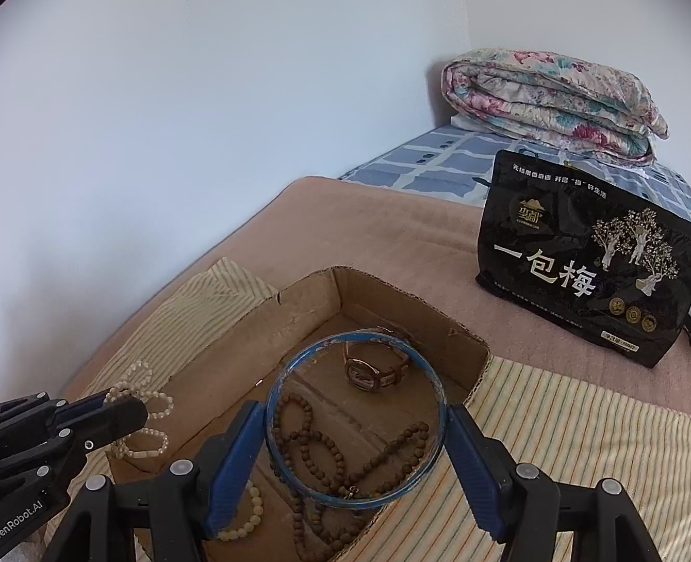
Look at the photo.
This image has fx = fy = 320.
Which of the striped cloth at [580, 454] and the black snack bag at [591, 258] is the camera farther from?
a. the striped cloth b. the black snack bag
b
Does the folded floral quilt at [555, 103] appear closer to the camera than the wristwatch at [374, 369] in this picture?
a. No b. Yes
a
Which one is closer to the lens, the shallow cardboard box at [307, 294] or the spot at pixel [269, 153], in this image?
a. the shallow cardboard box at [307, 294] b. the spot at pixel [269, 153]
a
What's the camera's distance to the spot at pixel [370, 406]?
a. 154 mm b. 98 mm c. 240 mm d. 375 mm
c
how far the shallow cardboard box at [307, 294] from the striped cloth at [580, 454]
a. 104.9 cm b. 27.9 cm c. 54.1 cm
b
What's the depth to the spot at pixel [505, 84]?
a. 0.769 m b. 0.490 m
a
